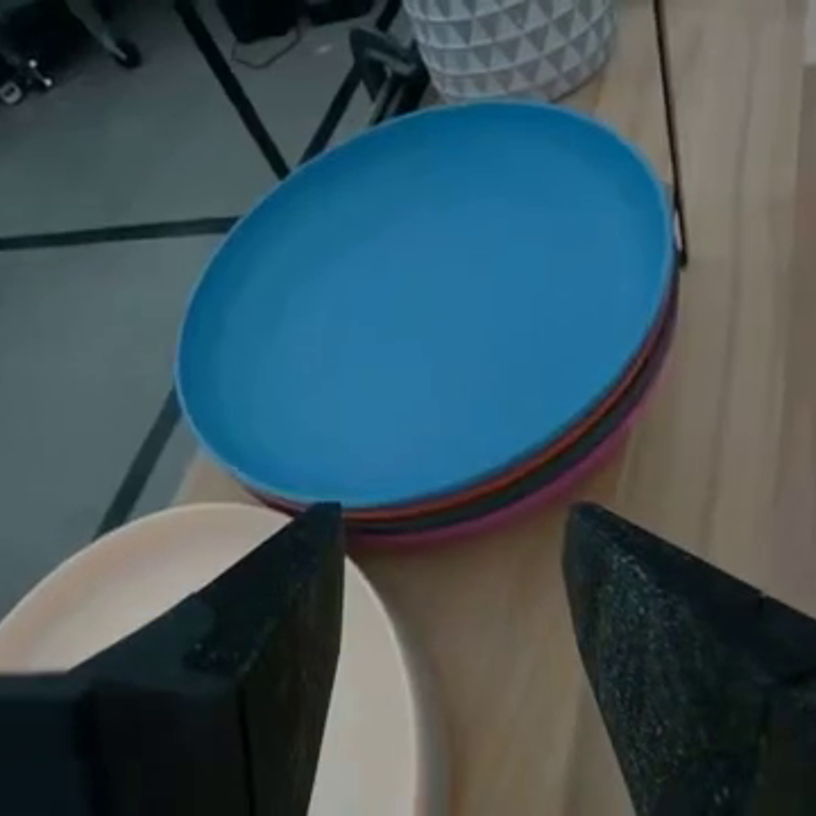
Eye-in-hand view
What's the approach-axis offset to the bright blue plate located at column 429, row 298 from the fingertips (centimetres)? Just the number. 20.6
